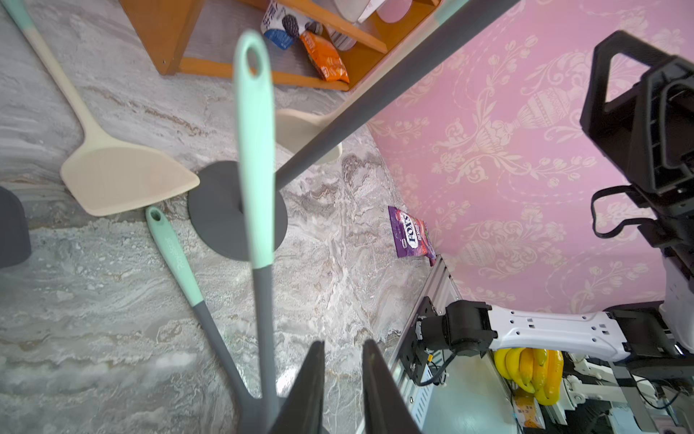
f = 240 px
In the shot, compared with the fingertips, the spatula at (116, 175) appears higher.
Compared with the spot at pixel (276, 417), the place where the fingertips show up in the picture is higher.
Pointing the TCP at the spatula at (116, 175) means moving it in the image up.
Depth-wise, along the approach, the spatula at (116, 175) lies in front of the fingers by 0.165 m.
